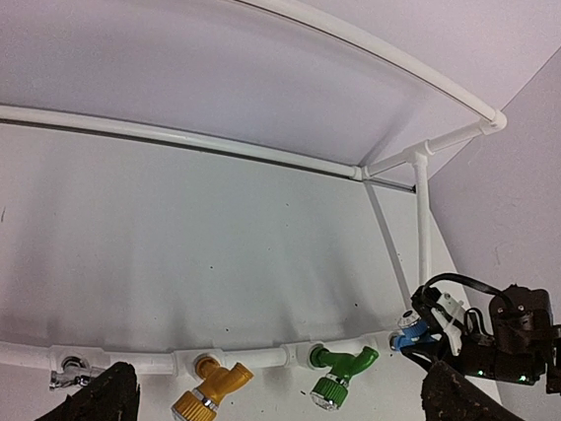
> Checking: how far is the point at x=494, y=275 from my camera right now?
70.0 cm
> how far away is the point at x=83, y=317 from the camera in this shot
35.8 cm
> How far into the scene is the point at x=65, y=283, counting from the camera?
37.0 cm
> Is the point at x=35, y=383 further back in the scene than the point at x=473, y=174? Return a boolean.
false
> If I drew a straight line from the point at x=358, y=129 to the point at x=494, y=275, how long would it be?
48.9 cm
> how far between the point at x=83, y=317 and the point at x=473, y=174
90.4 cm
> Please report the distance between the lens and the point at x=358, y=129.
70.9 cm
